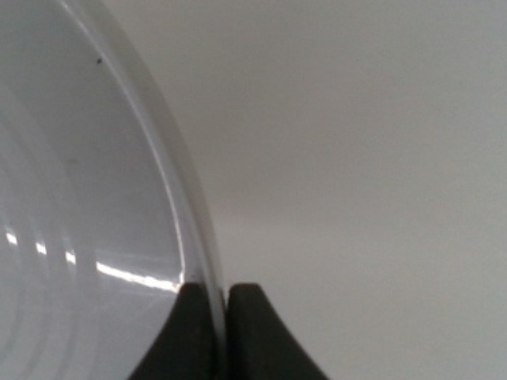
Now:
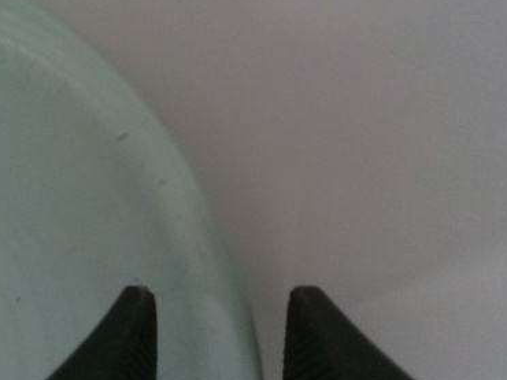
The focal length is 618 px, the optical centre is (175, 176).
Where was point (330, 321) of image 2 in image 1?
on the gripper
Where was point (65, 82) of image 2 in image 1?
out of view
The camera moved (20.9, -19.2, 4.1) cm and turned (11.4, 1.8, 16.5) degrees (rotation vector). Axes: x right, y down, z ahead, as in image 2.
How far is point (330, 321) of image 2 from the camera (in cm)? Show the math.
In image 1: it moves with the camera, so can't triangulate
Depth ≈ 10.0 cm
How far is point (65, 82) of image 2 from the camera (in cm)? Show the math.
In image 1: out of view, so can't triangulate
Depth ≈ 14.0 cm
